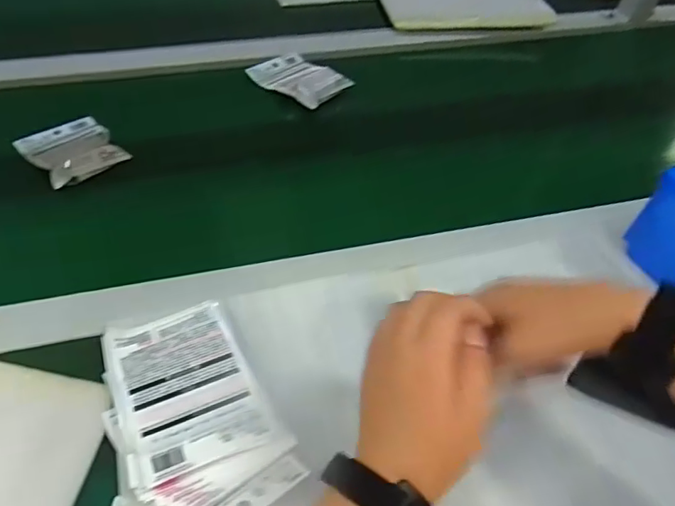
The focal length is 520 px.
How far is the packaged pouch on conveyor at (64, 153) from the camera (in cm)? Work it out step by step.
Endpoints: (13, 143), (130, 158)
Actual span ≈ 14.4 cm
Span in the image = √((130 - 13)² + (158 - 143)²) = 118 px
Distance from the camera = focal length × actual span / span in the image = 520 × 14.4 / 118 = 63.5 cm
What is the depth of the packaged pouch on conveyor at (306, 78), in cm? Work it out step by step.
Endpoints: (245, 71), (354, 83)
Actual span ≈ 15.7 cm
Span in the image = √((354 - 245)² + (83 - 71)²) = 110 px
Distance from the camera = focal length × actual span / span in the image = 520 × 15.7 / 110 = 74.2 cm
